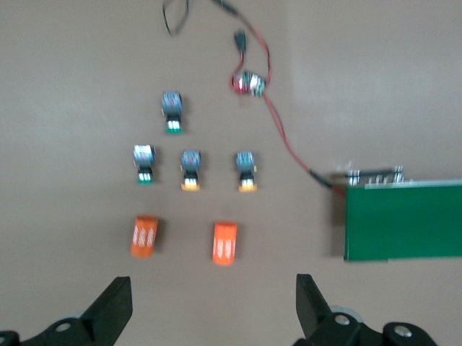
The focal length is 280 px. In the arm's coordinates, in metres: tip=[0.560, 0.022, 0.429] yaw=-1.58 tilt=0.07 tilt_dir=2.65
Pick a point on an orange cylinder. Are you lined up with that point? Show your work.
Orange cylinder: pixel (145, 231)
Where the gripper would land: (235, 175)
Gap right in the image: about -0.186 m
Gap up in the image: about -0.108 m
Image right, in the arm's axes = (cos(yaw), sin(yaw)) = (cos(-1.58), sin(-1.58)) = (-0.009, -1.000)
Image up, in the arm's axes = (-sin(yaw), cos(yaw)) = (1.000, -0.009)
Move = gap right * image right + gap up * image up = -0.186 * (-0.009, -1.000) + (-0.108) * (1.000, -0.009) = (-0.106, 0.187) m
Goal = tip + move = (0.560, 0.022) + (-0.106, 0.187) = (0.454, 0.209) m
Distance to move = sqrt((-0.106)^2 + 0.187^2) = 0.215 m
Lined up (within 0.02 m)? 0.215 >= 0.02, so no
